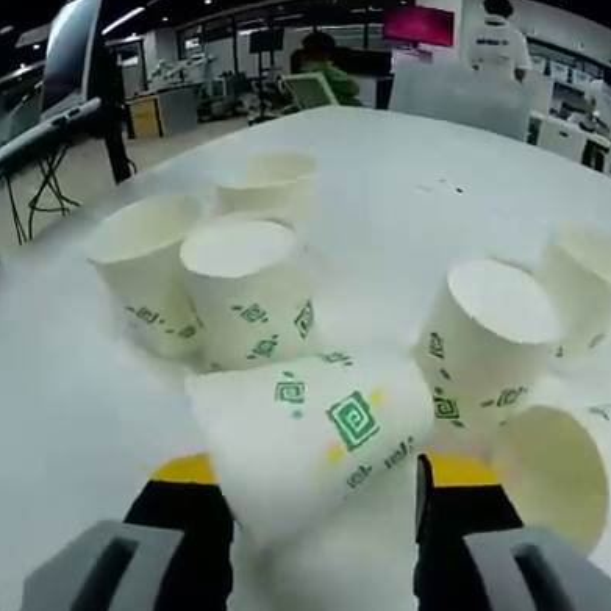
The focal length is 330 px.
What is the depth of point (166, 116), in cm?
359.0
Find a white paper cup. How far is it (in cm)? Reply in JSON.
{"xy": [247, 282], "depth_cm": 12.4}
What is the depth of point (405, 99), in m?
0.873
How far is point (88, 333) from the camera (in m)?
0.205
